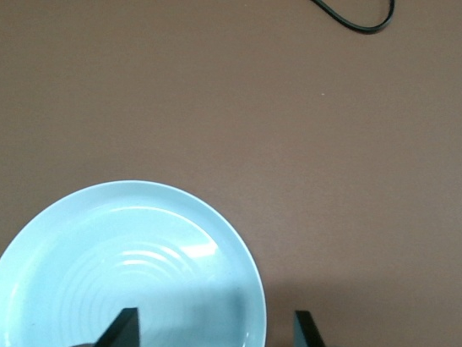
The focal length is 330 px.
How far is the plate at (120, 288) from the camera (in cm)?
21.9
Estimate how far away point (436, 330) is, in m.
0.228
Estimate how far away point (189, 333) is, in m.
0.226
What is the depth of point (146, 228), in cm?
23.2
